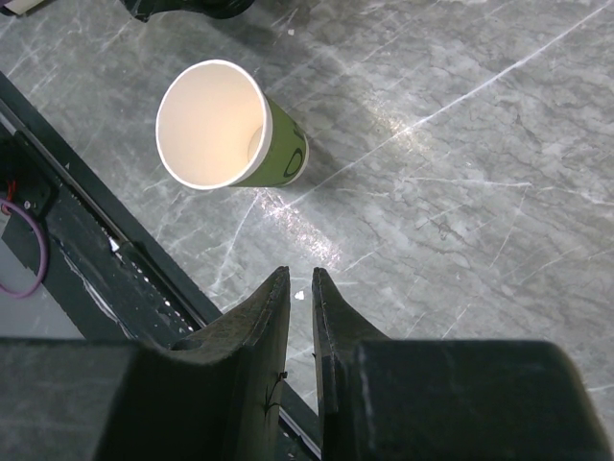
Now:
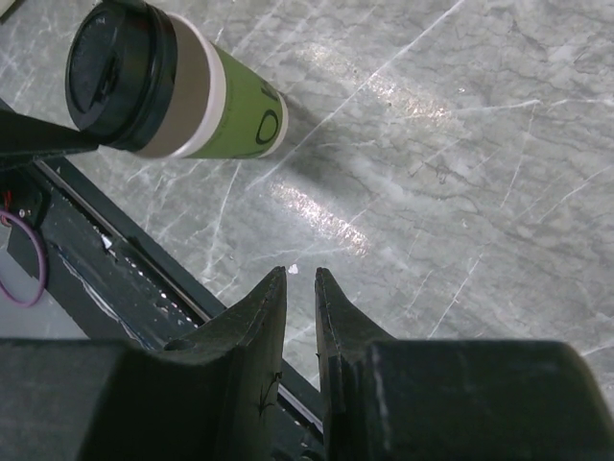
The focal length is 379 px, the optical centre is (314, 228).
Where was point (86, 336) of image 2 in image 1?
[81, 334]
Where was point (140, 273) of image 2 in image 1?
[146, 279]
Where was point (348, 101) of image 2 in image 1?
[369, 155]
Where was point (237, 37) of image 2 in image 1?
[272, 79]
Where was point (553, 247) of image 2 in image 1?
[528, 306]
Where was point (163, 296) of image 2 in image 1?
[167, 304]
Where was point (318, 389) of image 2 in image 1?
[309, 405]
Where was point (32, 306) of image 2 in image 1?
[23, 298]
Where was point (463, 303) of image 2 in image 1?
hidden
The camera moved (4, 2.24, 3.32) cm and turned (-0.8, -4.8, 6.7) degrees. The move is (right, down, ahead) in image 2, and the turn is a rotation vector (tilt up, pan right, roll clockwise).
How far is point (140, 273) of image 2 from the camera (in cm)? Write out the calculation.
Match in image 1: (146, 279)
Lens distortion: small
Corrected for the turn = (146, 279) rotated by (0.8, 4.8, -6.7) degrees = (189, 289)
Parallax in x = 189 - 140 = 49 px
Pixels from centre = 189 - 314 = -125 px
Depth = (focal length * move right - pixels from centre * move ahead) / parallax = (379 * 4 - (-125) * 3.32) / 49 = (1516 - (-415)) / 49 = 1931 / 49 = 39.4 cm
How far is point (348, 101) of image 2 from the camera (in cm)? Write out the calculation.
Match in image 1: (369, 155)
Lens distortion: small
Corrected for the turn = (369, 155) rotated by (0.8, 4.8, -6.7) degrees = (393, 140)
Parallax in x = 393 - 348 = 45 px
Pixels from centre = 393 - 314 = 79 px
Depth = (focal length * move right - pixels from centre * move ahead) / parallax = (379 * 4 - 79 * 3.32) / 45 = (1516 - 262.28) / 45 = 1253.72 / 45 = 27.9 cm
